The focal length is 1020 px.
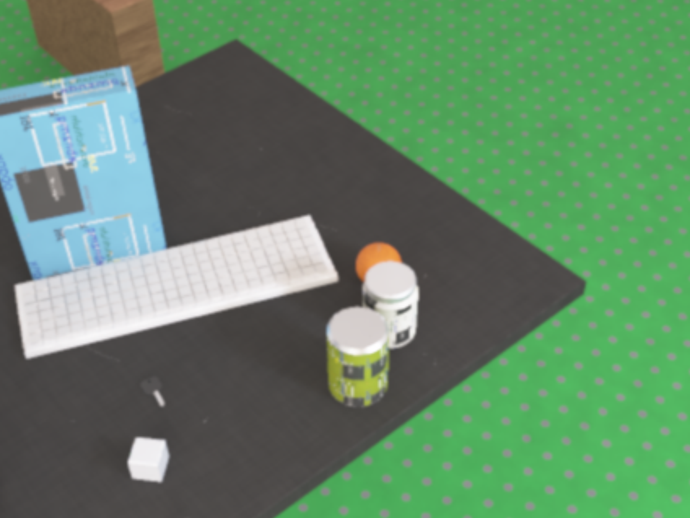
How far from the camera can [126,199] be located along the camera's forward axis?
54.32 inches

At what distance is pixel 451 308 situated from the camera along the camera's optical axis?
1390 mm

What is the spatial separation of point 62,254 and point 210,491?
0.430 meters

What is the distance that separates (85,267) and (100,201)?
0.406 feet

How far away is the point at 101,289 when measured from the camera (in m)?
1.399

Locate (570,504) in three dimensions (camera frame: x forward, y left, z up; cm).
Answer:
(197.3, -43.1, -46.9)

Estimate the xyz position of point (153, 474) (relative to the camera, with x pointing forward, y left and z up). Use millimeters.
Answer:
(1189, 225, -255)

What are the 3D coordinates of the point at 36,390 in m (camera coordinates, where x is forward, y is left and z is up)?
(1.296, 0.398, -0.169)

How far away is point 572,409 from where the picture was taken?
2.131 meters

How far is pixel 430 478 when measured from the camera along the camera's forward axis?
6.611ft

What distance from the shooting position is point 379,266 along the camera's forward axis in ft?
4.291

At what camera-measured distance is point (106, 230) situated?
1407 millimetres

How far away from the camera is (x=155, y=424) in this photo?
125.7 centimetres

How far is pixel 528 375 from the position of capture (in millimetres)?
2194
